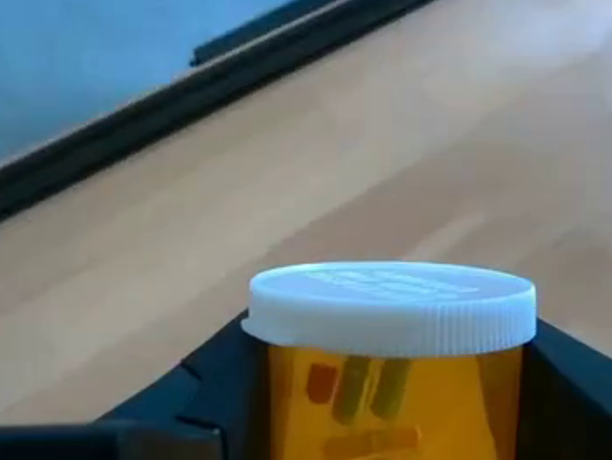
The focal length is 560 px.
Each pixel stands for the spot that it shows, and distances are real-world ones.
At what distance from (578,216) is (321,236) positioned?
187 millimetres

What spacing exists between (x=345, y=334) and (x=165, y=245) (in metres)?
0.299

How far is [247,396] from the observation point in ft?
0.238

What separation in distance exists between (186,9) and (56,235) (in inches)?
49.00

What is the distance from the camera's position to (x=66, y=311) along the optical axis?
1.113 feet

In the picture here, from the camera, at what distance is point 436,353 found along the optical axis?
0.077 meters

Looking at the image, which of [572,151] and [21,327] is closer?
[21,327]

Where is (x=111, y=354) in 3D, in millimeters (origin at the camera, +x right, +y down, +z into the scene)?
(-112, 72, 331)

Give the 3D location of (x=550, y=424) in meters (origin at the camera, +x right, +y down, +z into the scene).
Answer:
(0.035, 0.028, 0.077)

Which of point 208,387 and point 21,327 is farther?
point 21,327

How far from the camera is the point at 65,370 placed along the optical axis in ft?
1.067

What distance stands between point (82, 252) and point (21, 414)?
0.319 feet

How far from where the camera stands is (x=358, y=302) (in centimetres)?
7.9

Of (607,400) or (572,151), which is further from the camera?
(572,151)

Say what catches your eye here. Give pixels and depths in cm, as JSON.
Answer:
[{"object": "orange bottle", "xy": [387, 403], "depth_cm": 7.7}]

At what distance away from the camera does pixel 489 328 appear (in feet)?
0.255

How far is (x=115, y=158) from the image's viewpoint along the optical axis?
37.3 cm

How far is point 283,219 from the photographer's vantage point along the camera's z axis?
379mm
